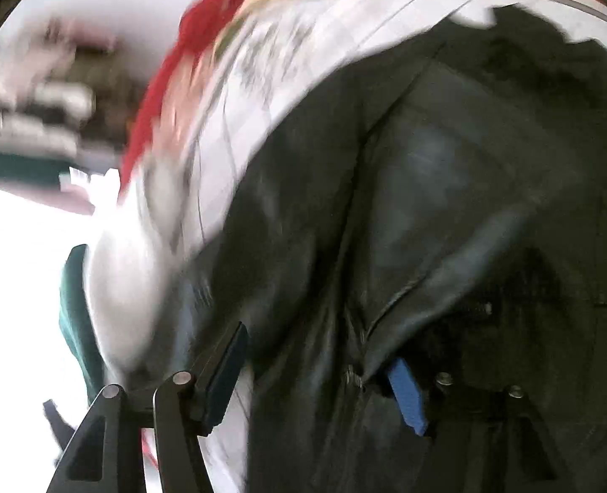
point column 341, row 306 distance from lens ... 13.3 centimetres
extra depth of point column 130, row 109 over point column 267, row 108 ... 107.5 centimetres
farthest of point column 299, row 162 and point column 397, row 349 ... Point column 299, row 162
